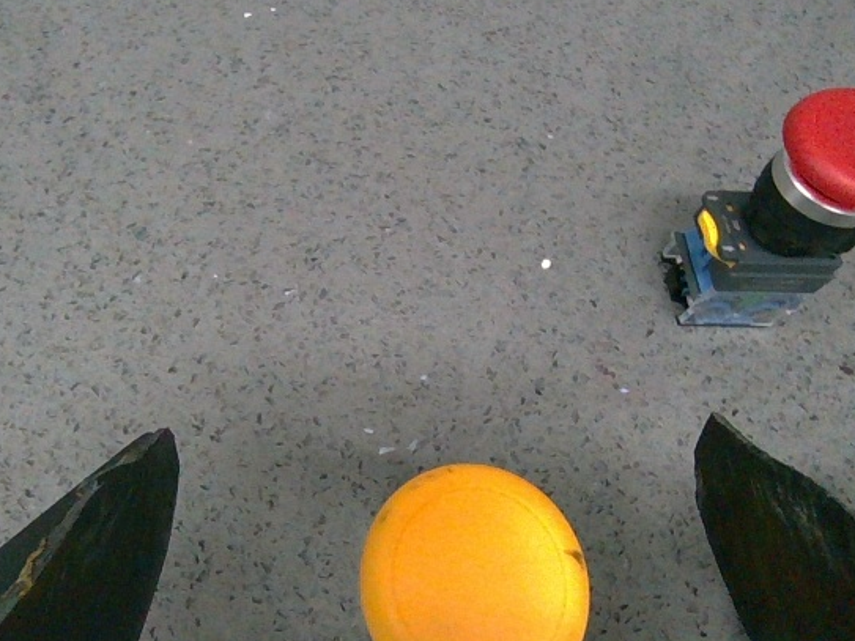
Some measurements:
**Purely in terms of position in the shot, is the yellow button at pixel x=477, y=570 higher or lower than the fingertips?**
lower

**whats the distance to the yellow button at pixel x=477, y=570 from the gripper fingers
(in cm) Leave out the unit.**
2

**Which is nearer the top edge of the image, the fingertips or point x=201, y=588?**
the fingertips

